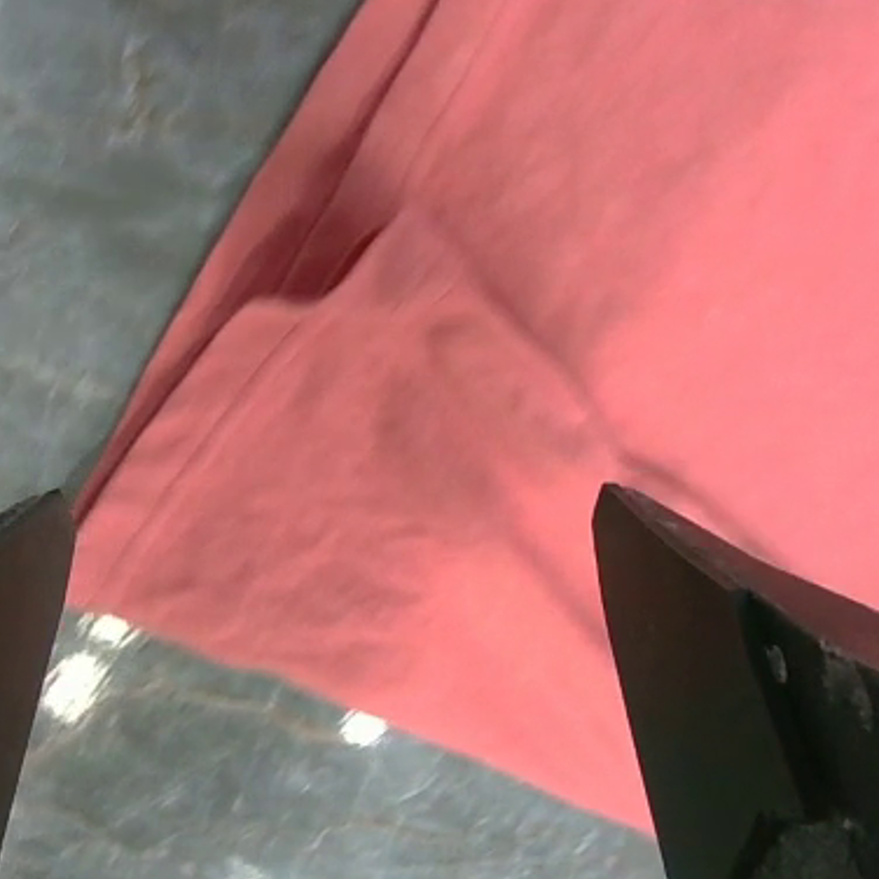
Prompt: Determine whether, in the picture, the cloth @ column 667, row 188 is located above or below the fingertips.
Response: above

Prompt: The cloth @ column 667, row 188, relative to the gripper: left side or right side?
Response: right

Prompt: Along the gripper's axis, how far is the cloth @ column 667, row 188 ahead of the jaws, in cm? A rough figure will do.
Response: ~13 cm

